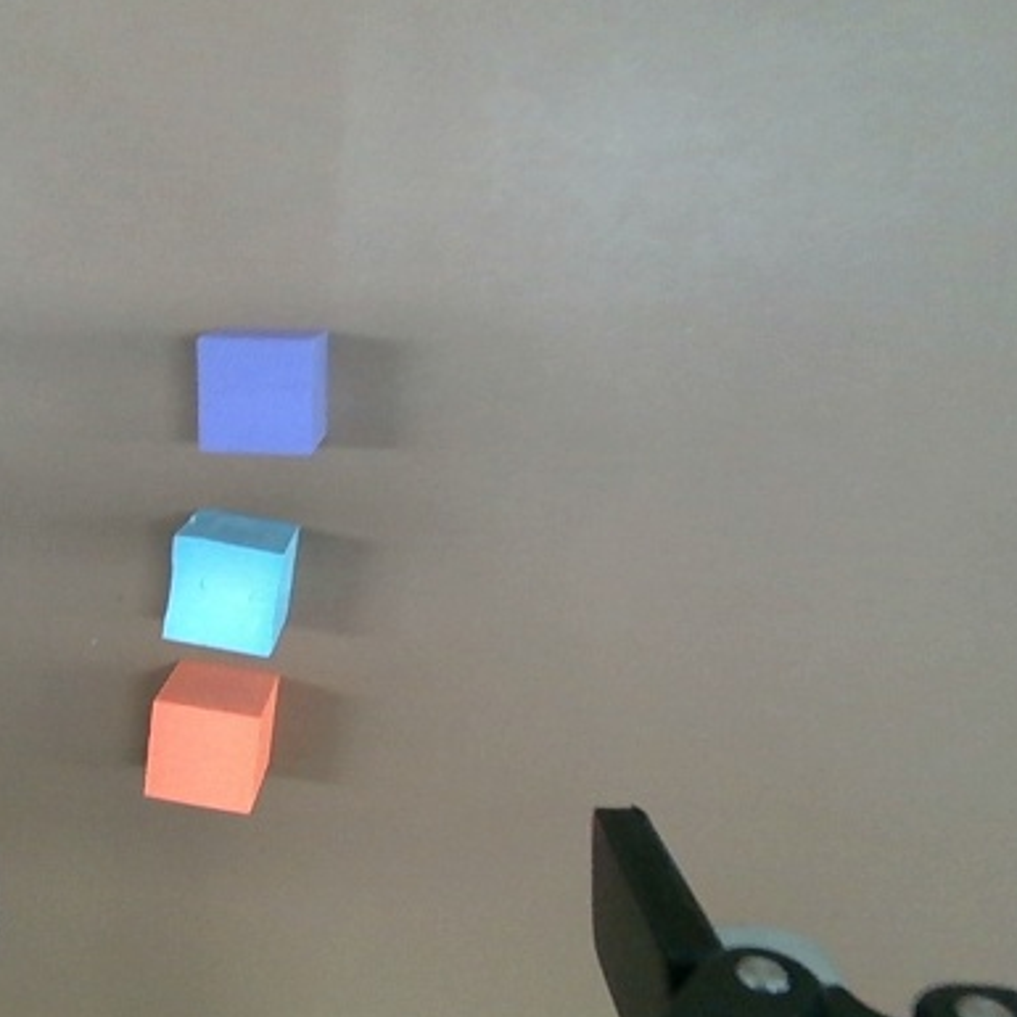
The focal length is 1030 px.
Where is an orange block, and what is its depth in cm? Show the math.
Position in the image: (210, 722)
Edges: (152, 728), (270, 743)
Size in the image = sqrt((270 - 152)**2 + (743 - 728)**2) = 119 px
Real size ~ 6.7 cm
Depth = focal length * real size / size in the image = 1030 * 6.7 / 119 = 58.0 cm
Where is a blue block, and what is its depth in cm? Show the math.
Position in the image: (233, 558)
Edges: (218, 649), (241, 516)
Size in the image = sqrt((241 - 218)**2 + (649 - 516)**2) = 135 px
Real size ~ 7.6 cm
Depth = focal length * real size / size in the image = 1030 * 7.6 / 135 = 58.0 cm
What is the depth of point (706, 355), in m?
0.56
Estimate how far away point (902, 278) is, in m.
0.54
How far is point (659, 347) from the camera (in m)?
0.56
